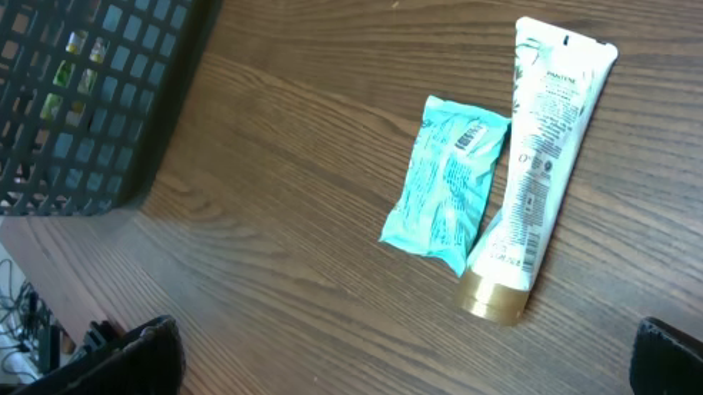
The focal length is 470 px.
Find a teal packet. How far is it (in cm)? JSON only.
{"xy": [446, 185], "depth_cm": 35.2}
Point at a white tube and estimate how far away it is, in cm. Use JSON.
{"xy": [540, 153], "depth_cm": 30.8}
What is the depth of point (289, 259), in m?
0.46
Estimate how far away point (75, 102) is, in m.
0.48
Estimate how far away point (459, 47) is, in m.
0.41
